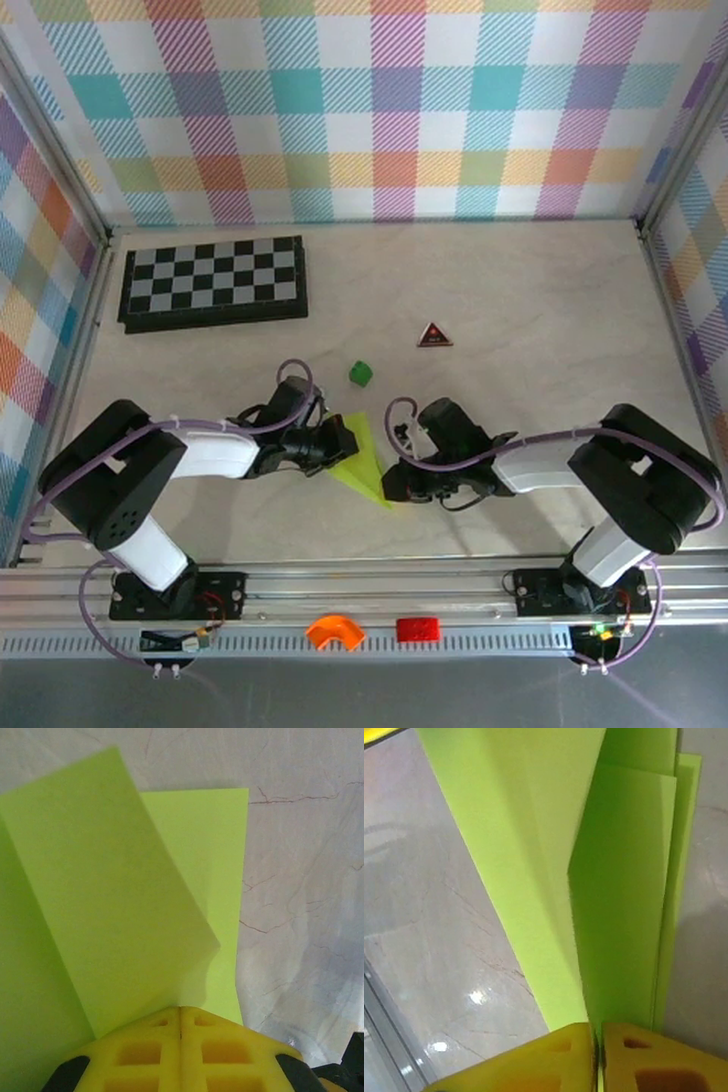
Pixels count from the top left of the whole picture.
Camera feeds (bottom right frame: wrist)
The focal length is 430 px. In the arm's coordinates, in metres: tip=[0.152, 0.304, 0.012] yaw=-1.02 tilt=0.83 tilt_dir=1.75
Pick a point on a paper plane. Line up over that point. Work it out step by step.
Paper plane: at (618, 837)
Where the gripper would land: (612, 1037)
Gap right in the picture ≈ 0.004 m
Gap up in the picture ≈ 0.045 m
Picture right, in the arm's axes = (cos(yaw), sin(yaw)) = (cos(-1.02), sin(-1.02)) = (0.523, -0.852)
Picture up, in the arm's axes = (-sin(yaw), cos(yaw)) = (0.852, 0.523)
Move = gap right × picture right + gap up × picture up = 0.004 × (0.523, -0.852) + 0.045 × (0.852, 0.523) = (0.040, 0.020) m
Goal = tip + move = (0.152, 0.304) + (0.040, 0.020) = (0.192, 0.324) m
Distance to move = √(0.040² + 0.020²) = 0.045 m
Lined up before moving (within 0.02 m)? 0.045 ≥ 0.02, so no
